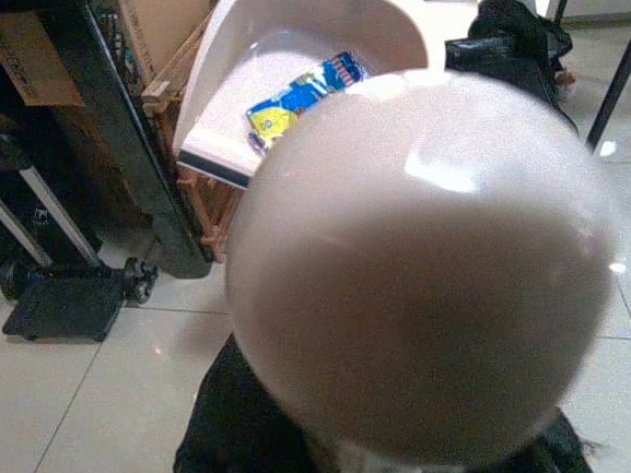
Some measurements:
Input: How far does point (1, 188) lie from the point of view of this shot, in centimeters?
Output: approx. 90.8 centimeters
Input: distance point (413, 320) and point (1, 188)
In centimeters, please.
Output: approx. 107.9 centimeters
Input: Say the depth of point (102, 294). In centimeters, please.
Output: approx. 100.7 centimeters
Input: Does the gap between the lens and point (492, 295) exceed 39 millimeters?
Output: yes
